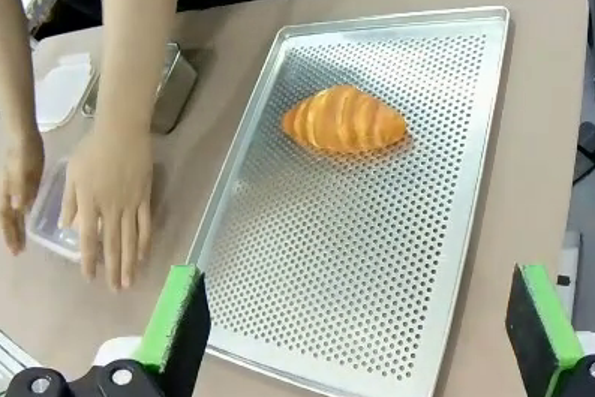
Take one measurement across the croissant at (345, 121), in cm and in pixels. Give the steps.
True span ~ 7.2 cm
Endpoints: (345, 84), (345, 156)
Span in the image = 156 - 84 = 72 px
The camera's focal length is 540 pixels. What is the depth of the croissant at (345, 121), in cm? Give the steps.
Distance = focal length * true span / span in the image = 540 * 7.2 / 72 = 54.0 cm
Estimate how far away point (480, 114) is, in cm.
50.7
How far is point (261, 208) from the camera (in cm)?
57.0
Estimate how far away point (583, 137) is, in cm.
135.5
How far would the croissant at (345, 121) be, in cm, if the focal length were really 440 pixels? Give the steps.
Distance = focal length * true span / span in the image = 440 * 7.2 / 72 = 44.0 cm
